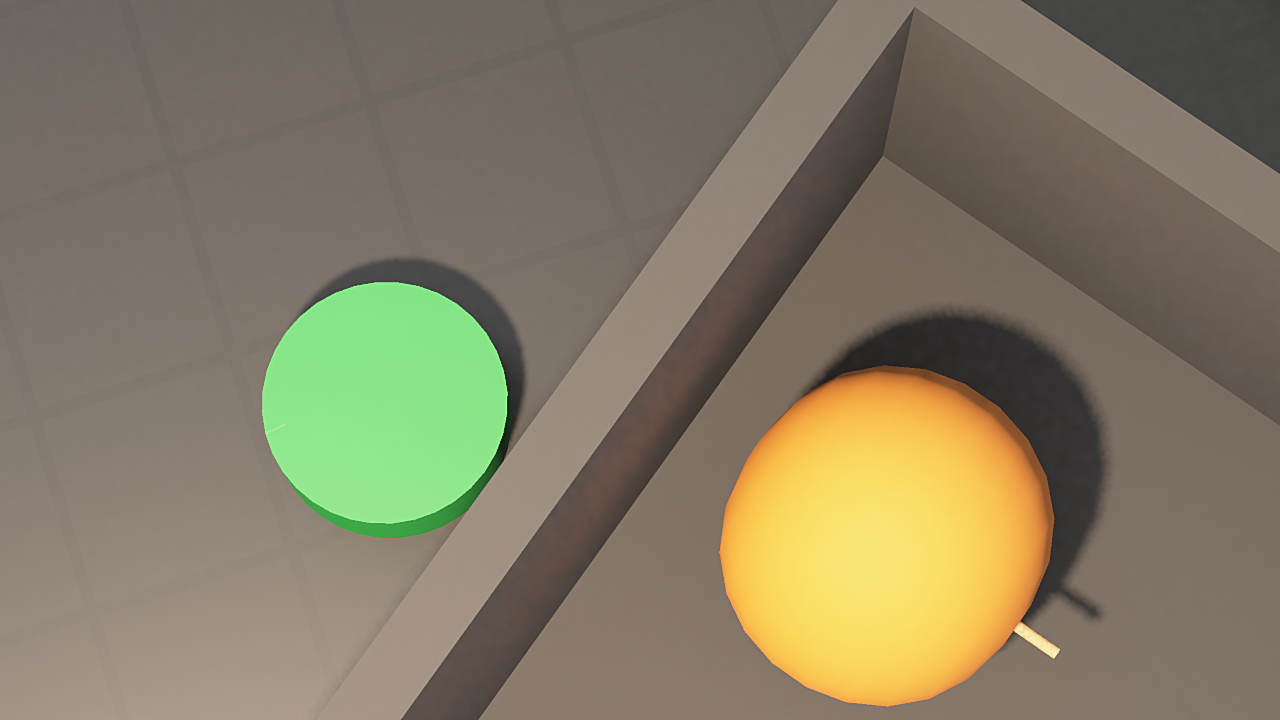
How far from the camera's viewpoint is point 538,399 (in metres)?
0.846

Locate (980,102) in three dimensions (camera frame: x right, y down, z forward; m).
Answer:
(0.069, -0.052, 0.767)

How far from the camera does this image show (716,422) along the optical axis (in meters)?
0.842

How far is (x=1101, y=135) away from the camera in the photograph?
735 mm

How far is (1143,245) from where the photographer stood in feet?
2.571

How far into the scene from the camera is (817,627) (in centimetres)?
77.4

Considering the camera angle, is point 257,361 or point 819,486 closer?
point 819,486

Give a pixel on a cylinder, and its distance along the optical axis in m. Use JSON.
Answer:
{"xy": [387, 409], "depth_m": 0.825}

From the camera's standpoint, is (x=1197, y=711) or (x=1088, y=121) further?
(x=1197, y=711)

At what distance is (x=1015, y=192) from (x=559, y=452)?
14.0 cm

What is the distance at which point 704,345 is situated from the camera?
2.541 ft

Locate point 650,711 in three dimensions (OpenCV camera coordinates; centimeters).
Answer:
(0.2, 7.7, 83.0)

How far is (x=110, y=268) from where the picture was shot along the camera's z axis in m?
0.853

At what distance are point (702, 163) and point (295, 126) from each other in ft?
0.302

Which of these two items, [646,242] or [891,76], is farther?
[646,242]

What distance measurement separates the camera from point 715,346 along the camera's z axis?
793mm

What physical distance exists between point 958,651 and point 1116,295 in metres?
0.099

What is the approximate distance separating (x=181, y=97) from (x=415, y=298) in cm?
7.8
